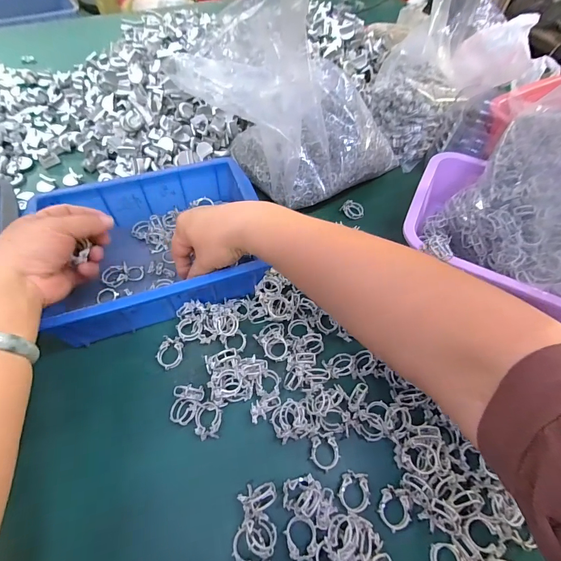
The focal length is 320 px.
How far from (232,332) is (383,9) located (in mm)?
912

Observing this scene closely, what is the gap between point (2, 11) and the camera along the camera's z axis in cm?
170.1

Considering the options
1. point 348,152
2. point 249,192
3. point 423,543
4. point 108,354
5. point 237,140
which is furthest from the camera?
point 237,140

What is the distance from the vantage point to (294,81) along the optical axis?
1.308ft

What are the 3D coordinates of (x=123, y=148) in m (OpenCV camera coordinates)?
(-0.226, -0.189, 0.464)

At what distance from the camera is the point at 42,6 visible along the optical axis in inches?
68.03

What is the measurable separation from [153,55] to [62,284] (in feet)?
1.441

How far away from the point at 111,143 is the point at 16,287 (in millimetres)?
320

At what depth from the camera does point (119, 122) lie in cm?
48.6

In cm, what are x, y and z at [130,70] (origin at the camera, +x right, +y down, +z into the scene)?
(-23.3, -32.6, 50.1)

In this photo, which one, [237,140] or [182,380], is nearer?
[182,380]

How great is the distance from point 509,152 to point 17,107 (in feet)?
2.404

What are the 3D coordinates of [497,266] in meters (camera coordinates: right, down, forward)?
(0.241, -0.016, 0.358)

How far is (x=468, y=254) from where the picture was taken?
0.394 meters

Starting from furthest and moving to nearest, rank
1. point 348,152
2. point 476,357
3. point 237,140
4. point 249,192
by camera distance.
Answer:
point 237,140
point 348,152
point 249,192
point 476,357

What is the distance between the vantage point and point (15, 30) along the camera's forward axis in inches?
30.15

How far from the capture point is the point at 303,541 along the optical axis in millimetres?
266

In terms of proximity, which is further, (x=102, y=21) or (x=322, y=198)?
(x=102, y=21)

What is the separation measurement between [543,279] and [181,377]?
0.385 metres

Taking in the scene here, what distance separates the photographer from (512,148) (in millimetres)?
363

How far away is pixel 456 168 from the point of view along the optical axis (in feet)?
1.397

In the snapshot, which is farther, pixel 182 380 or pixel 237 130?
pixel 237 130

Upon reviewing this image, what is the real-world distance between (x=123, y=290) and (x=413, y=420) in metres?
0.342
